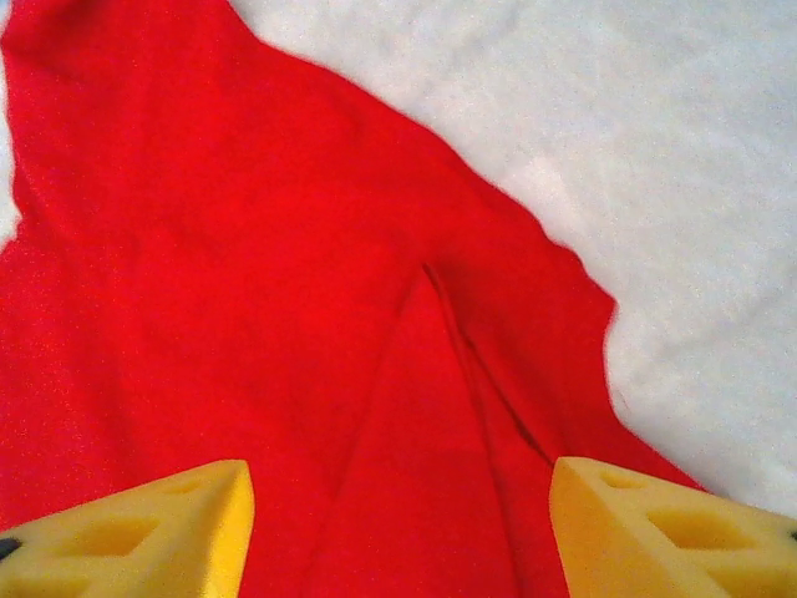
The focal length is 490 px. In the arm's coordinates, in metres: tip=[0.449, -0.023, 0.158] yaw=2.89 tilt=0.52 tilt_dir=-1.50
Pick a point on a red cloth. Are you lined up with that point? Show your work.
Red cloth: at (374, 374)
Where the gripper would land: (452, 384)
Offset right in the image: about -0.037 m
Offset up in the image: about 0.004 m
Image right, in the arm's axes = (cos(yaw), sin(yaw)) = (cos(2.89), sin(2.89)) = (-0.969, 0.249)
Image up, in the arm's axes = (-sin(yaw), cos(yaw)) = (-0.249, -0.969)
Move = offset right * image right + offset up * image up = -0.037 * (-0.969, 0.249) + 0.004 * (-0.249, -0.969) = (0.035, -0.013) m
Target = tip + move = (0.449, -0.023) + (0.035, -0.013) = (0.484, -0.036) m
Length of the move = sqrt(0.035^2 + (-0.013)^2) = 0.037 m
Lined up (within 0.02 m)? 0.037 >= 0.02, so no
